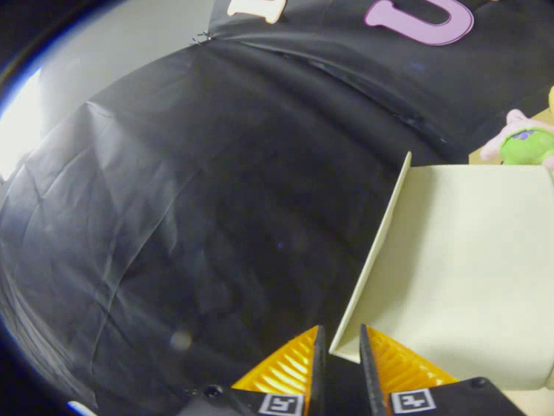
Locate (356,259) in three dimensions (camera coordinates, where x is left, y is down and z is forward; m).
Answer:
(-0.173, 0.131, 0.506)

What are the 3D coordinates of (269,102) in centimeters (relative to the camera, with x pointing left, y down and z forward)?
(4.3, -36.8, 68.4)

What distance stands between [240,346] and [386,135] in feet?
2.587

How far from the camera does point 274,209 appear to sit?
52.7cm

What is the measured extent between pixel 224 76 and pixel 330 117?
1.345 ft

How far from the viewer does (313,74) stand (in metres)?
0.760

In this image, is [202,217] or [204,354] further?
[202,217]

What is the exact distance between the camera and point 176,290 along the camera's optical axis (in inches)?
16.36

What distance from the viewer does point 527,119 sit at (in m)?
0.272

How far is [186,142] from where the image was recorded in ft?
1.873

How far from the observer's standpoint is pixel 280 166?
0.585 meters

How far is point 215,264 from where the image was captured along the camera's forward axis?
450 mm

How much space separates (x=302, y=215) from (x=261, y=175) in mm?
146

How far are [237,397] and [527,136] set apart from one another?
56.5cm

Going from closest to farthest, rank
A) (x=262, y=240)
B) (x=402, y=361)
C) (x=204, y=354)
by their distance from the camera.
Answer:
(x=402, y=361), (x=204, y=354), (x=262, y=240)

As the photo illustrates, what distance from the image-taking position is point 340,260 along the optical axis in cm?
49.6

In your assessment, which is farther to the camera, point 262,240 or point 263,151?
point 263,151

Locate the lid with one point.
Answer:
(469, 269)
